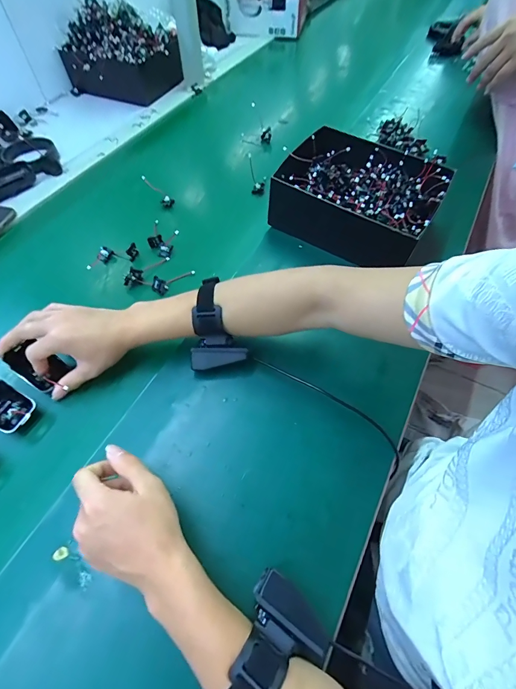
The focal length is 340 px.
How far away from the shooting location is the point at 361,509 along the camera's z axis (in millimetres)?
370

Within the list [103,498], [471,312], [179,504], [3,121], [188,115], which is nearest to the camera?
[471,312]

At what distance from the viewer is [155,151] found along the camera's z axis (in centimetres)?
101.2

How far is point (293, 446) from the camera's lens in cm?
39.9

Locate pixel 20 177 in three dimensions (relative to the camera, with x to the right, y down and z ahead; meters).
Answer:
(-0.448, -0.315, 0.649)

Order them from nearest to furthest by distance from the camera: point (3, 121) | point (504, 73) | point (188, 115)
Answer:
point (504, 73)
point (3, 121)
point (188, 115)

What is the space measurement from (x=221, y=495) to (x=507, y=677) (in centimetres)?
26.7

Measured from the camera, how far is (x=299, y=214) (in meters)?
0.53

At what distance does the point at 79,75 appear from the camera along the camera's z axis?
84.5cm

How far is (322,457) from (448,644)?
19.2 centimetres

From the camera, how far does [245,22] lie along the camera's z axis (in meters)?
1.16

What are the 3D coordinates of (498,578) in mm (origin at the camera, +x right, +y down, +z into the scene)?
(201, 195, 288)

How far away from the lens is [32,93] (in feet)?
2.67

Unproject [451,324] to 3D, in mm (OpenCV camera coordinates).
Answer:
(151, -16, 270)

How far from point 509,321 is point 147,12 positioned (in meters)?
1.08

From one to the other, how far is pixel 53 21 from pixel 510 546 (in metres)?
1.24

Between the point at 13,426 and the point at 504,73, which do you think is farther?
the point at 504,73

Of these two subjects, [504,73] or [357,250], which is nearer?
[357,250]

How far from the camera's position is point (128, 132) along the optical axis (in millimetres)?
779

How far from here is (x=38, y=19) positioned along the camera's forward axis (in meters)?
0.77

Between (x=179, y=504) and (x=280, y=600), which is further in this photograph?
(x=179, y=504)

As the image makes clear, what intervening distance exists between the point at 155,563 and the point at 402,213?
0.53m

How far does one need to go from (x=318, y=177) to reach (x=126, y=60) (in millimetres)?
625
